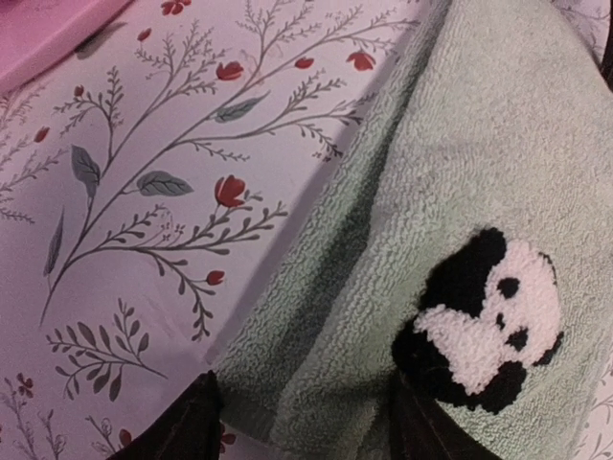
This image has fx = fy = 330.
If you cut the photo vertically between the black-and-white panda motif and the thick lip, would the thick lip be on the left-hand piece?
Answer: yes
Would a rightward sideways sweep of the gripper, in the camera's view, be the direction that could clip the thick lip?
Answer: no
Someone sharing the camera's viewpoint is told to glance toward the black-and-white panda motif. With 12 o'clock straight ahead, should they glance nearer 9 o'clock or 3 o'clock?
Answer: 3 o'clock
